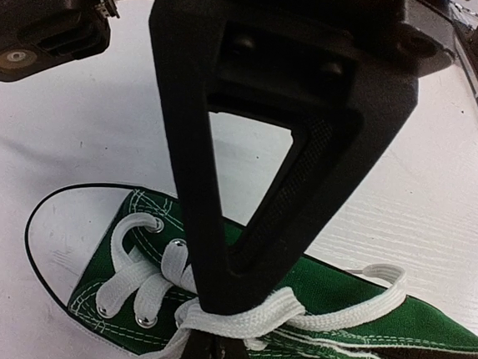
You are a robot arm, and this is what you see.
Q1. Along the hand's own axes, what displacement gets it to the green sneaker at (425, 331) in cm? Roughly is fine. Format: JSON Use signs: + is right and up and forward.
A1. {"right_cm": 9, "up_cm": -2, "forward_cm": -1}

